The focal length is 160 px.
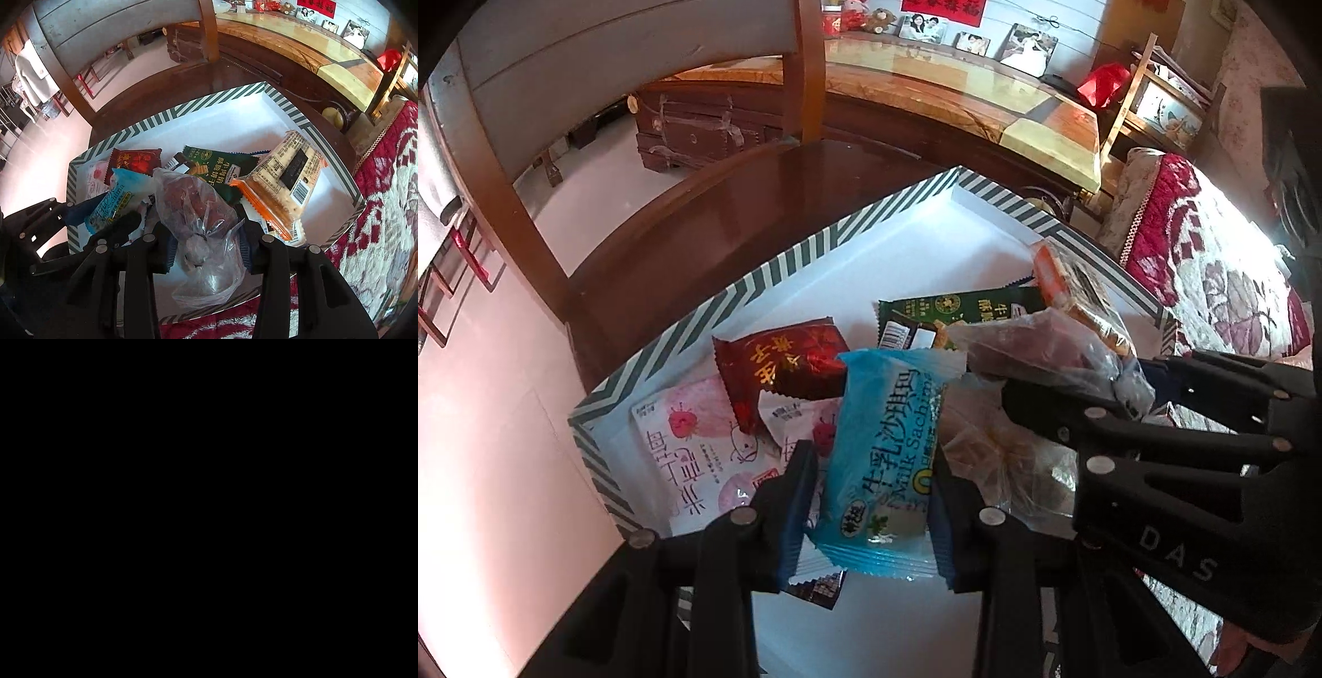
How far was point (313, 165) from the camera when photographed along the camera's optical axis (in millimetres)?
143

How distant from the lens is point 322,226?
137mm

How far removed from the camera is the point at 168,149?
0.21 metres

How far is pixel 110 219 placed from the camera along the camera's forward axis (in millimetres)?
109

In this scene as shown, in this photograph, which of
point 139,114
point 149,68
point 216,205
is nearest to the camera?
point 216,205

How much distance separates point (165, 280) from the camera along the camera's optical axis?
13.3cm

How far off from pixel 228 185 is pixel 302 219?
9.3 centimetres

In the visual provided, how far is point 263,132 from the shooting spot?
20.4cm

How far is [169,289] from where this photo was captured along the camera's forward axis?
127 mm

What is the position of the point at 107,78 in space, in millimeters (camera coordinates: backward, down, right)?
(-1251, -969, -1038)

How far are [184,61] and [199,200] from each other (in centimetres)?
125.4

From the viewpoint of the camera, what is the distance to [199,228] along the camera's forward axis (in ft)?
0.28

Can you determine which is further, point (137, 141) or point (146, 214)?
point (137, 141)

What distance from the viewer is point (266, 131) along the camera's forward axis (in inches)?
8.03

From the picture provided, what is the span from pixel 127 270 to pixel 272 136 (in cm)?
21.0

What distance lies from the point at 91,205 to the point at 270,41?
0.59 metres

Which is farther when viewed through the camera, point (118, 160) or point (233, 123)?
point (233, 123)

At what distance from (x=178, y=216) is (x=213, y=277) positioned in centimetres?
4.2

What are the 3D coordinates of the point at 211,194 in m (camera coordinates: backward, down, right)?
(-0.097, 0.014, 0.003)

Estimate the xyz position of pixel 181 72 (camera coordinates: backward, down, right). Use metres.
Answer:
(-0.310, -0.221, -0.058)

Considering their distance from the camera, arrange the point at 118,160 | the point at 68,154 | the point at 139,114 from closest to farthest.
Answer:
1. the point at 118,160
2. the point at 139,114
3. the point at 68,154

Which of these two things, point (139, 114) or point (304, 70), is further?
point (304, 70)

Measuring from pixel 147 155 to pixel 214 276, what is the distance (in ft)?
0.49
